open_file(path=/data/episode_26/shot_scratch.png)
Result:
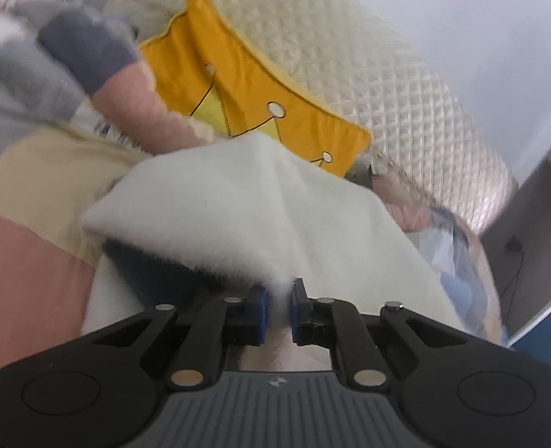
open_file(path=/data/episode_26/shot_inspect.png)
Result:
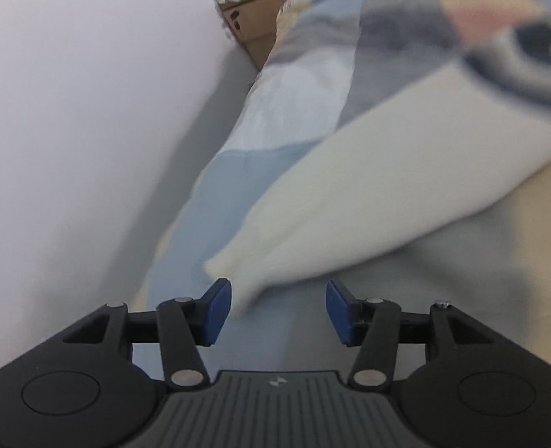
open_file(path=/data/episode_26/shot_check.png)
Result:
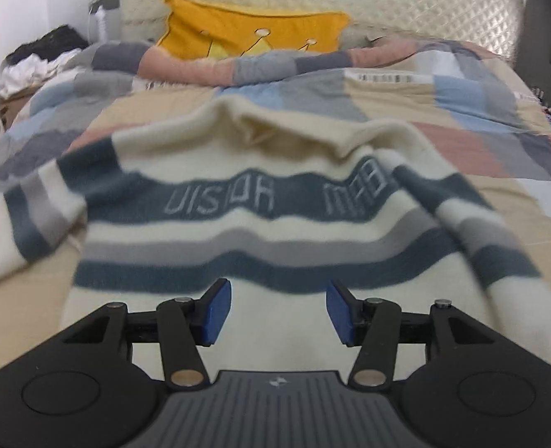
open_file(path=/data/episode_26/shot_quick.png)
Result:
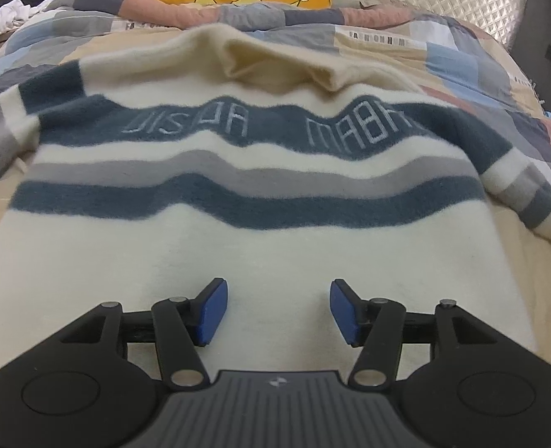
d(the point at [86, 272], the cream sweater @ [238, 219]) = 10.4 centimetres
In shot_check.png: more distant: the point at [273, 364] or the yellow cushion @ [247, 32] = the yellow cushion @ [247, 32]
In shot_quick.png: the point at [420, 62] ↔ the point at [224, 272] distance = 74.0 centimetres
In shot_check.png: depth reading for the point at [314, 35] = 88.5 centimetres
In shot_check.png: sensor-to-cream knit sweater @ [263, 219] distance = 31.5 centimetres
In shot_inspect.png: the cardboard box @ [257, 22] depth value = 91.2 centimetres
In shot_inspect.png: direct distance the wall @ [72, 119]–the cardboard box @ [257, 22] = 70.7 centimetres
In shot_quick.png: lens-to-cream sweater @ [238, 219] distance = 20.5 centimetres
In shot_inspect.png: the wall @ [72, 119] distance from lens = 55.1 centimetres
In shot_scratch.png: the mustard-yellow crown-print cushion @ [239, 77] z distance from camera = 62.7 centimetres
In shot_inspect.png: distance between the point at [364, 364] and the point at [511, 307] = 17.5 centimetres
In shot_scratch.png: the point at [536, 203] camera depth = 121.6 centimetres
